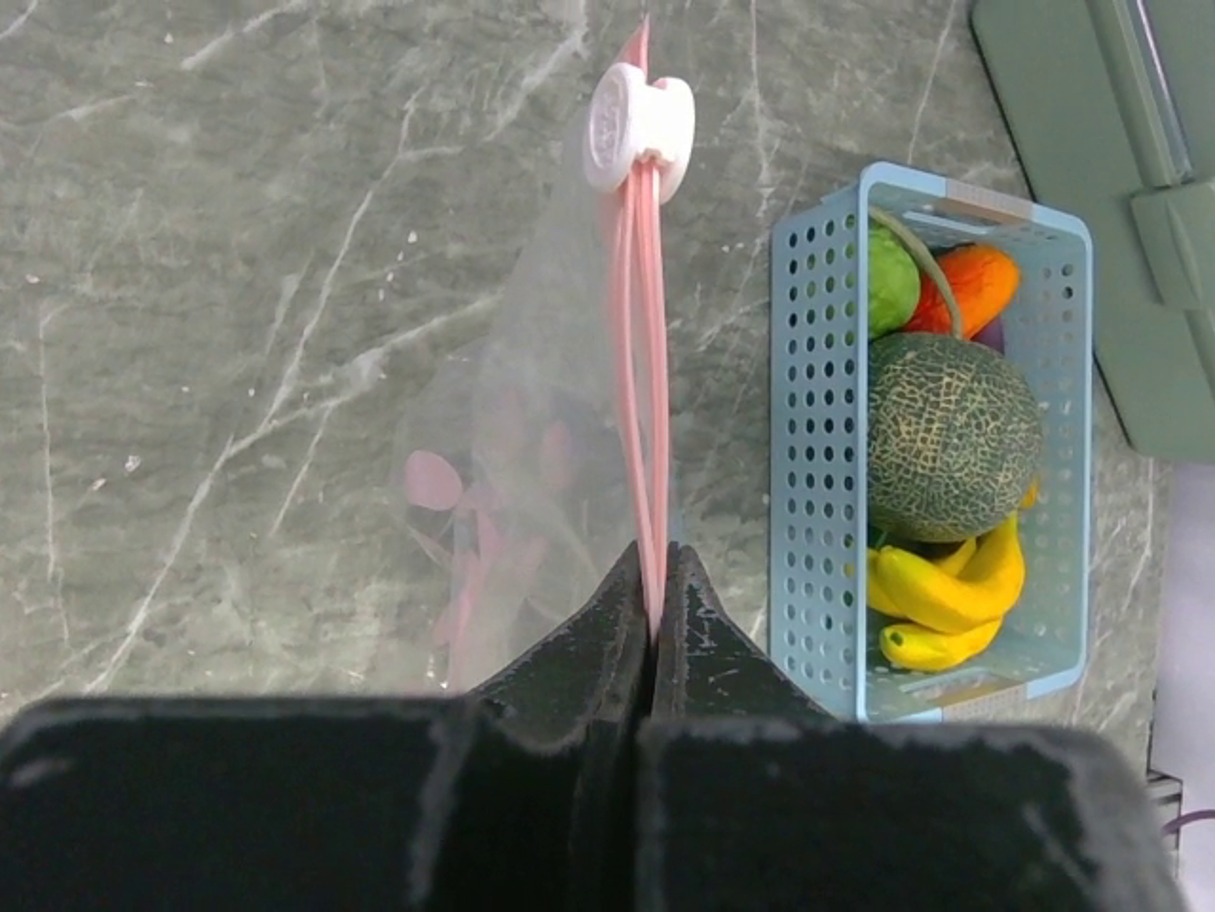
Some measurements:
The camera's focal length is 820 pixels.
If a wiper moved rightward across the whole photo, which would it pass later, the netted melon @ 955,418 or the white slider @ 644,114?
The netted melon
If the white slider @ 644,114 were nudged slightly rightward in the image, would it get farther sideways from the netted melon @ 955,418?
No
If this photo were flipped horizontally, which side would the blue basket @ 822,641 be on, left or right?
Left
